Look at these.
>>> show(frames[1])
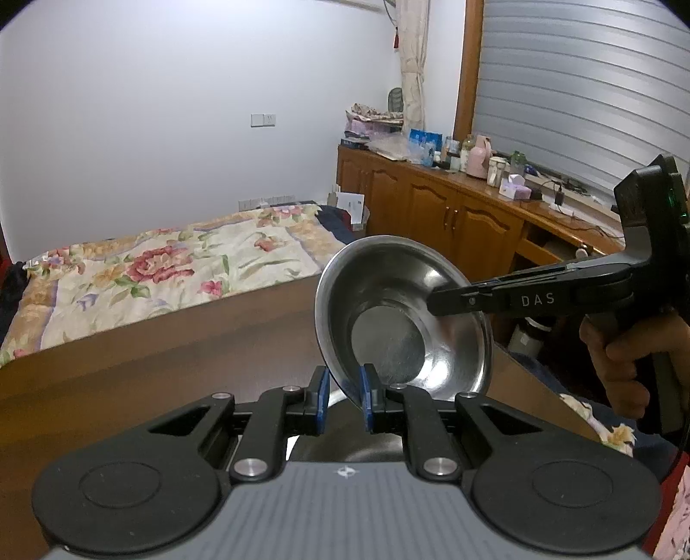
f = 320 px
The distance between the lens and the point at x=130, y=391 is 0.28 m.
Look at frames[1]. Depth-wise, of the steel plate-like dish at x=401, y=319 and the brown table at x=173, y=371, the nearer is the steel plate-like dish.
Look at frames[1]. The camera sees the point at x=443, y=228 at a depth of 1.56 m.
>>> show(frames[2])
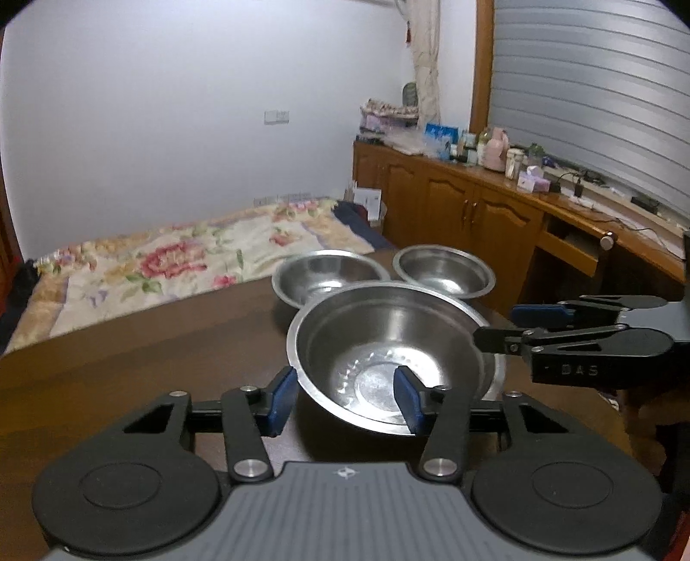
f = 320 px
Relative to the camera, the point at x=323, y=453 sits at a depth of 0.22 m.
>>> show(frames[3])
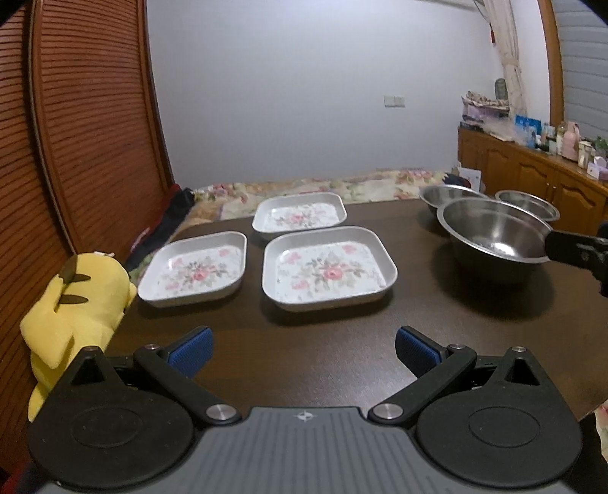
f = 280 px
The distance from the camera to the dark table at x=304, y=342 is 0.26 m.
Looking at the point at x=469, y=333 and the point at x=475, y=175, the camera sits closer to the point at x=469, y=333.
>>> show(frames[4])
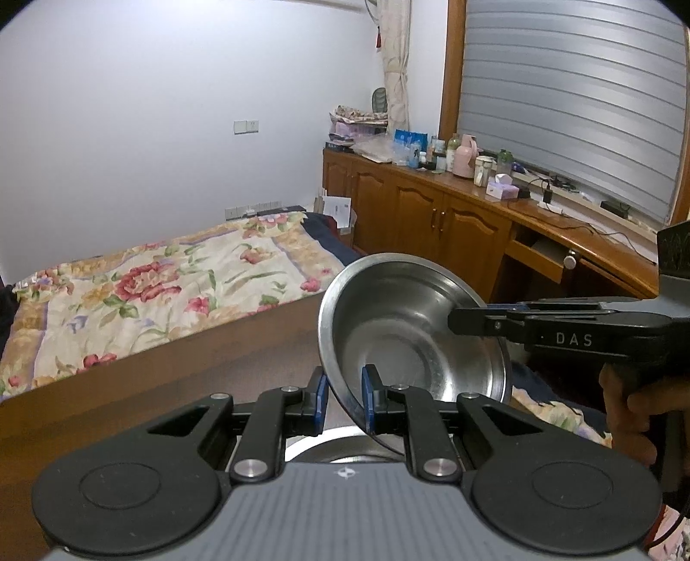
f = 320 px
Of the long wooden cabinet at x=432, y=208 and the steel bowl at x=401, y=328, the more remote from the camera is the long wooden cabinet.
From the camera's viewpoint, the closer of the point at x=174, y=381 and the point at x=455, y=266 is the point at x=174, y=381.
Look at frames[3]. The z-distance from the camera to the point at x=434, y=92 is 1.83 m.
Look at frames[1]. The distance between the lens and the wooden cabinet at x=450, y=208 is 1.49 m.
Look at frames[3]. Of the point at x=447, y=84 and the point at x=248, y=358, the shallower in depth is the point at x=248, y=358.
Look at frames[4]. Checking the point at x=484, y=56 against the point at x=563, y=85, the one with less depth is the point at x=563, y=85.
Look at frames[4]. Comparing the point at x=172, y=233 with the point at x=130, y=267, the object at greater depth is the point at x=172, y=233.
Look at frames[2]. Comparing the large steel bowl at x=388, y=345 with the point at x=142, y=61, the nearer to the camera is the large steel bowl at x=388, y=345.
